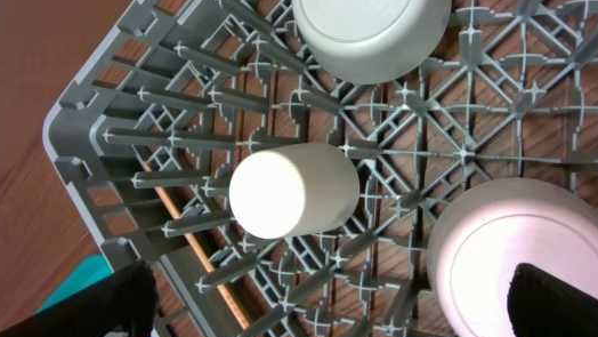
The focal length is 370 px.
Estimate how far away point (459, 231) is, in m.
0.21
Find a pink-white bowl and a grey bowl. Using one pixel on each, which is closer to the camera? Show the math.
Pink-white bowl: at (523, 238), depth ≈ 20.1 cm
Grey bowl: at (368, 6), depth ≈ 24.0 cm
Comparison: 20.1 < 24.0
Closer to the camera: pink-white bowl
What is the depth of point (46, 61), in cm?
48.6
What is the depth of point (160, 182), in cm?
32.9
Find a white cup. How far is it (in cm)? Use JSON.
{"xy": [295, 190], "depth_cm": 23.1}
